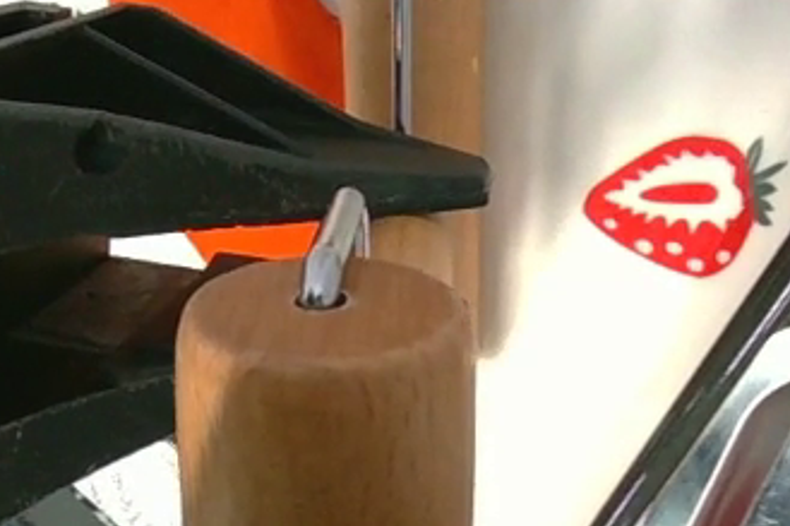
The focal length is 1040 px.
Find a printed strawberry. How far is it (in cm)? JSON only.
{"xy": [675, 207], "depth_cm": 22.5}
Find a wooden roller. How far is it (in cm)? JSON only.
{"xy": [322, 392], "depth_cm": 9.3}
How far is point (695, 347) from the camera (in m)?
0.23
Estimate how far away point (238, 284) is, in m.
0.11
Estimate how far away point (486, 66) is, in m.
0.24
